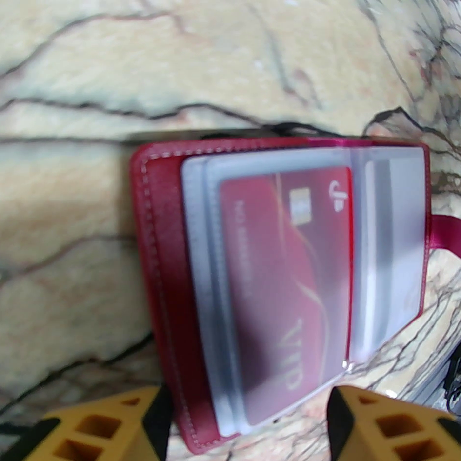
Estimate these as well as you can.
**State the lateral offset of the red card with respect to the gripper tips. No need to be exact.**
right: 17mm

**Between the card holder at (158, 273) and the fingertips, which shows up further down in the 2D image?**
the fingertips

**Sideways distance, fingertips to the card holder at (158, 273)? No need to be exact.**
left: 17mm

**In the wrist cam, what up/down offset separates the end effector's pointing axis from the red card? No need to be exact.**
up: 23mm

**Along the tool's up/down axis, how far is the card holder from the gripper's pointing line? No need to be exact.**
up: 40mm

